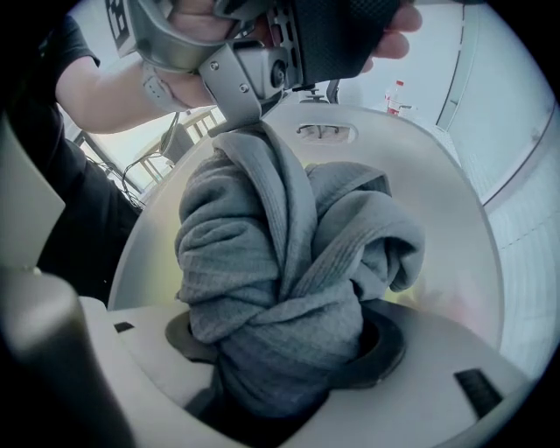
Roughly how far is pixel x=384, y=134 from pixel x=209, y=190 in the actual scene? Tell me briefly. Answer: About 28.5 in apart.
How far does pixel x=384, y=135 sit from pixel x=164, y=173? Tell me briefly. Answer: Roughly 126.6 in.
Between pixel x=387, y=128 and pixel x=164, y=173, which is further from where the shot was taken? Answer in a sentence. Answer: The farther one is pixel x=164, y=173.
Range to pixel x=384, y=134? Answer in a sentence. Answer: The camera is 17.1 in from pixel x=384, y=134.
